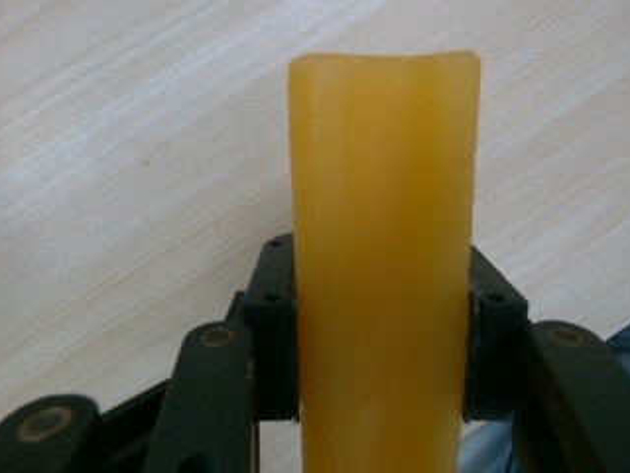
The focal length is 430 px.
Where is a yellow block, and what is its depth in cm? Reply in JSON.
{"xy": [384, 111], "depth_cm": 6.8}
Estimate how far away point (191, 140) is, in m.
0.174
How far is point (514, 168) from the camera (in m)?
0.198
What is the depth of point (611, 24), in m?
0.197
